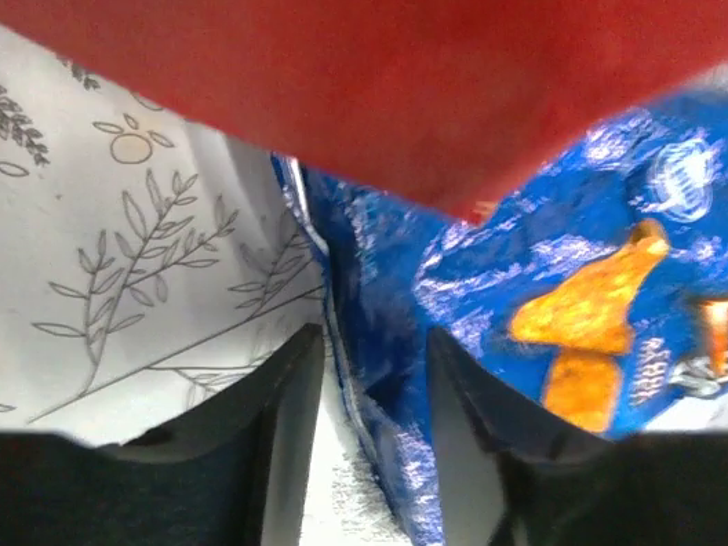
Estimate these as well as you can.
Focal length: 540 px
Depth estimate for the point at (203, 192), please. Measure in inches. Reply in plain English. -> The point at (203, 192) sits 5.0 inches from the camera.
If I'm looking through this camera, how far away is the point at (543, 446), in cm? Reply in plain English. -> The camera sees the point at (543, 446) at a depth of 6.8 centimetres.
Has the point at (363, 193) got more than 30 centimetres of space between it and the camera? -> no
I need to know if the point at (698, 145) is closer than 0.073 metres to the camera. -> no
